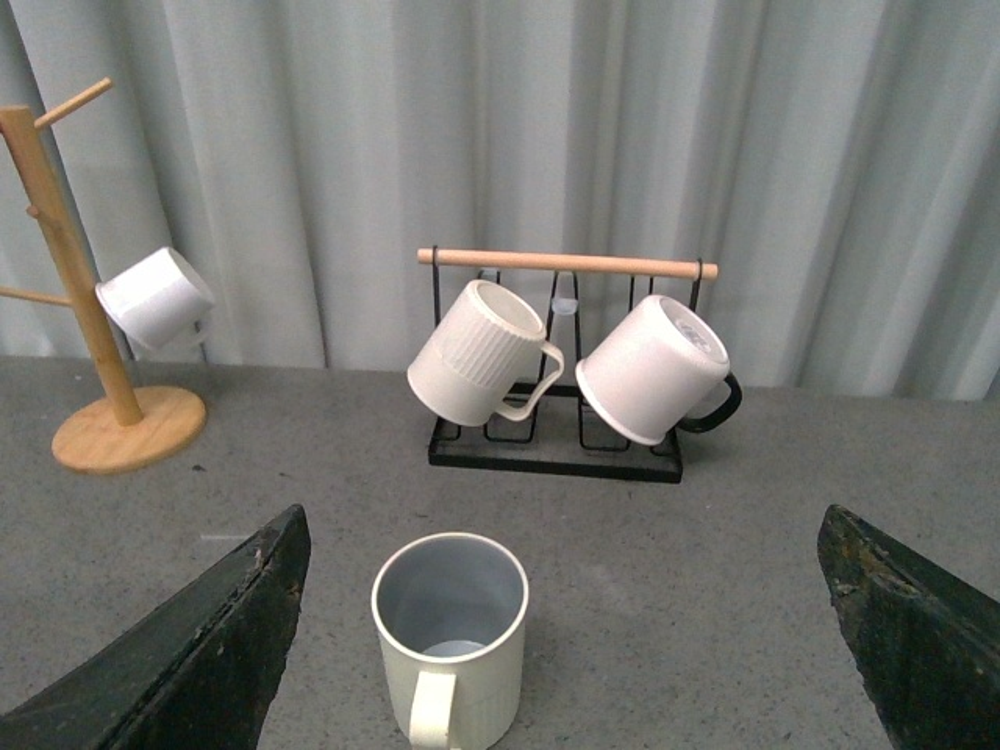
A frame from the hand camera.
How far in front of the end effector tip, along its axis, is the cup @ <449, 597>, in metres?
0.19 m
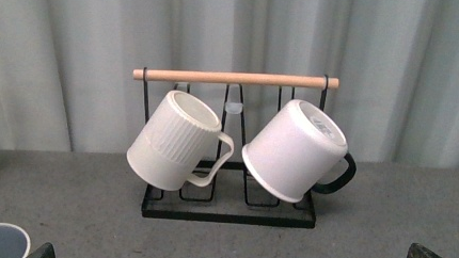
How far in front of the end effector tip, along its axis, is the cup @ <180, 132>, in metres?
0.35 m
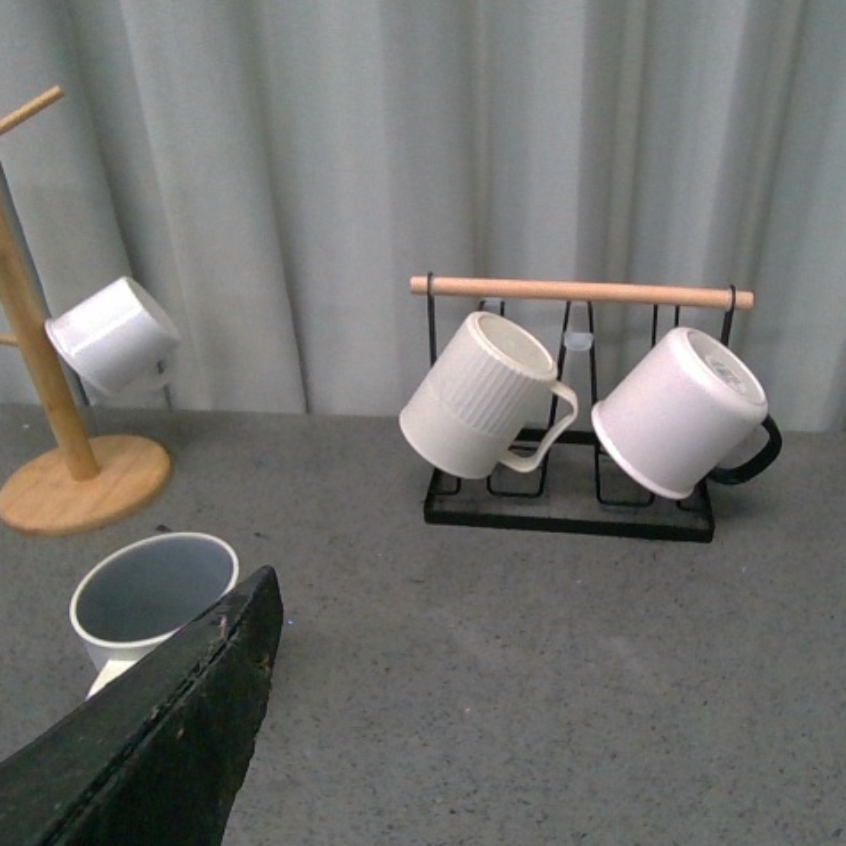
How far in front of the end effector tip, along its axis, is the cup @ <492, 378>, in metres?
0.35 m
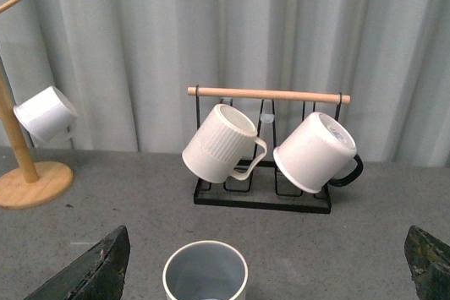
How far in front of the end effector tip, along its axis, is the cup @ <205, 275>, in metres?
0.19 m
